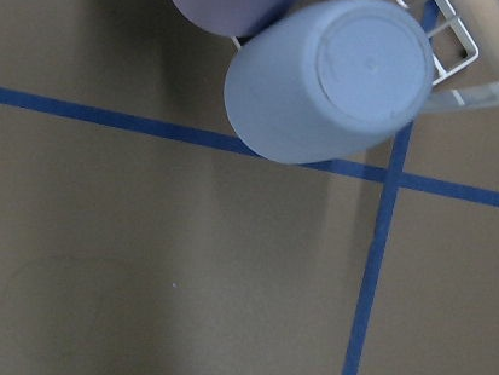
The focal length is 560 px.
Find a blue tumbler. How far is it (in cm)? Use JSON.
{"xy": [336, 81], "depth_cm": 19.7}
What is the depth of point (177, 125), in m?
0.356
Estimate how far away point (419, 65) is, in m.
0.199
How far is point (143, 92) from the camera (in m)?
0.357
